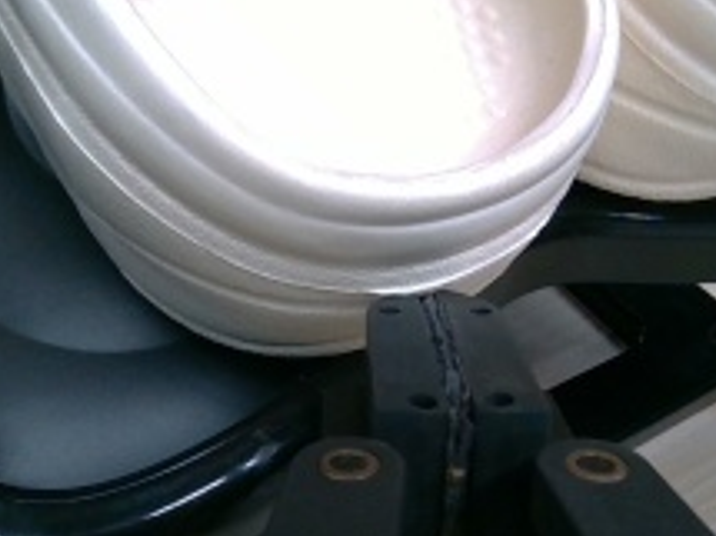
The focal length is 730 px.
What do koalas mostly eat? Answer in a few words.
Eucalyptus leaves
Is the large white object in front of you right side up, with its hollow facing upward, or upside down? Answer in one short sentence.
It is right side up, with its hollow facing upward.
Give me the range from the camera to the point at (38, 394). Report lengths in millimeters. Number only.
120
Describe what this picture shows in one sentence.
A dark gripper is in front of a rounded, off-white object with ridged sides, with a similar pale object to the right and glossy black bars around them.
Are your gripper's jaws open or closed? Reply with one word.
Closed
